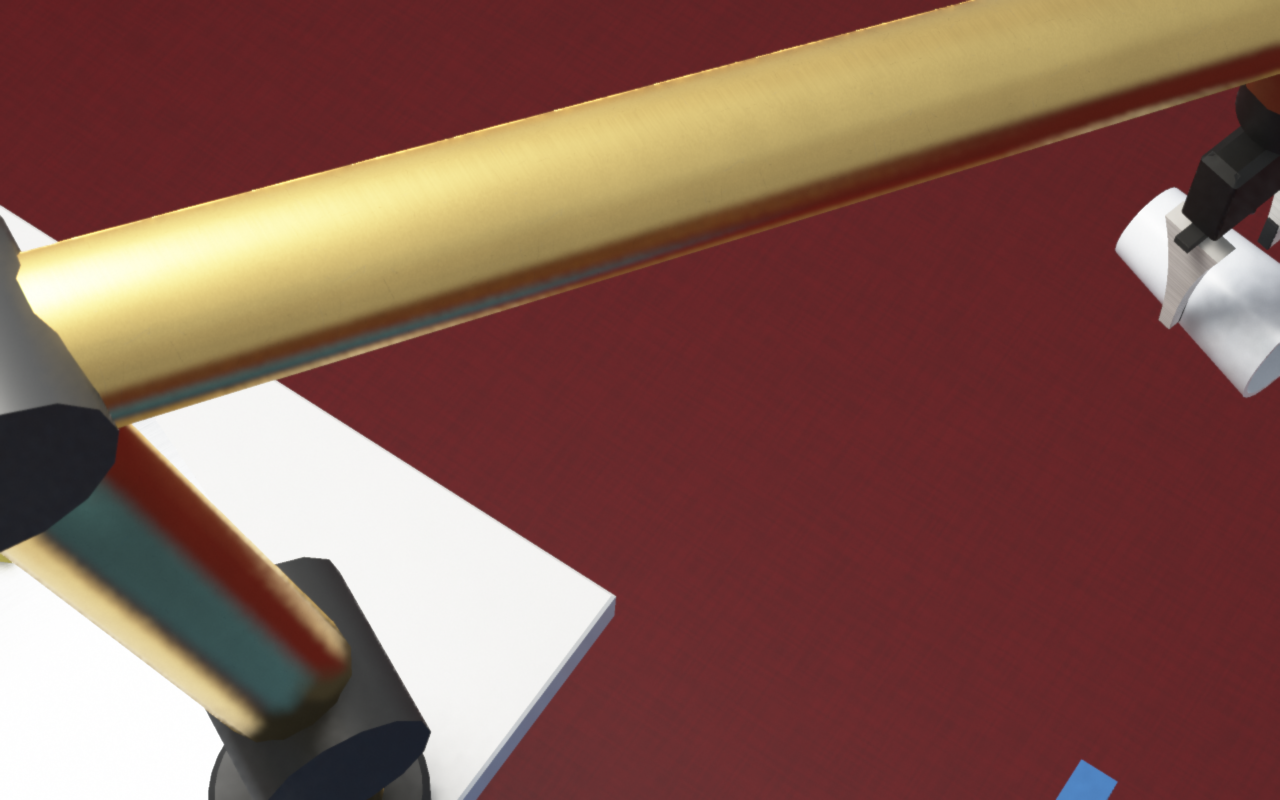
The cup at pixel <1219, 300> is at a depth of 4.7 feet.
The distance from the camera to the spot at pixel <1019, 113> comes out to 3.6 feet.
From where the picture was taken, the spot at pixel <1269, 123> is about 4.2 feet away.
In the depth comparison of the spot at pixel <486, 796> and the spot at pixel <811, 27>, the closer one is the spot at pixel <486, 796>.
